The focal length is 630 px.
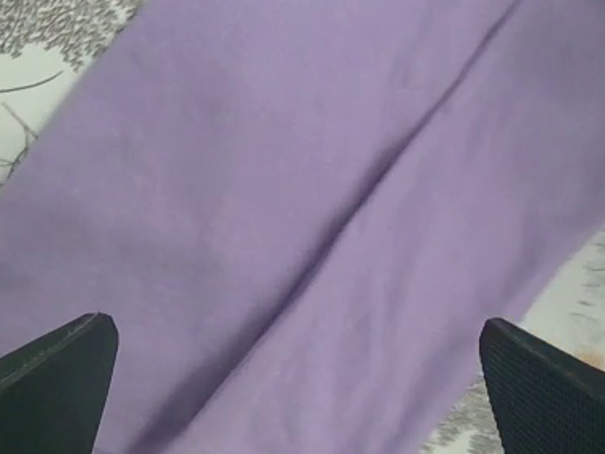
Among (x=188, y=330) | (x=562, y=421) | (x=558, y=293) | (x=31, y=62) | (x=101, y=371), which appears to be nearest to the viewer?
(x=562, y=421)

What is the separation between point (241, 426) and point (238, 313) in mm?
52

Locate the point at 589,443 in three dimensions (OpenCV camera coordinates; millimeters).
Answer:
(43, 33, 92)

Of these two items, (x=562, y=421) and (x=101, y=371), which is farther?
(x=101, y=371)

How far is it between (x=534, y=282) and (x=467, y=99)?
10.0 centimetres

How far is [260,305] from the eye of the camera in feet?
0.86

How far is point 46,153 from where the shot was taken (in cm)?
22.1

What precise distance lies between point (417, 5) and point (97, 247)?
0.16m

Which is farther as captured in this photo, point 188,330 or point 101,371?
point 188,330

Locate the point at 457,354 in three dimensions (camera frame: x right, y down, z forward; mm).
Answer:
(76, 62, 303)

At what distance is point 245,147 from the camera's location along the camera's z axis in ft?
0.81

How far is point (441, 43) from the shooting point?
26.8 cm

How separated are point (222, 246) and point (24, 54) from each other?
0.10 metres

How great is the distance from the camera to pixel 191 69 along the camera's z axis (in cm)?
23.4

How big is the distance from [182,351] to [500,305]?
6.17 inches

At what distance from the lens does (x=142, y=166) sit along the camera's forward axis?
0.767 ft

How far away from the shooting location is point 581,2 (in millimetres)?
289

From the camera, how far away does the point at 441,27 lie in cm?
26.7

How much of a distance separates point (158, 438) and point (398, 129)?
16.5 centimetres

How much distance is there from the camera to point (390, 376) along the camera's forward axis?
0.29m

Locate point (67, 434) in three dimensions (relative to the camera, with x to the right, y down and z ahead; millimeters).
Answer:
(-46, 41, 121)

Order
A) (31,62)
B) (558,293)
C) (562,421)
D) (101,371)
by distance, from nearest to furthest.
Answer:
(562,421) < (101,371) < (31,62) < (558,293)
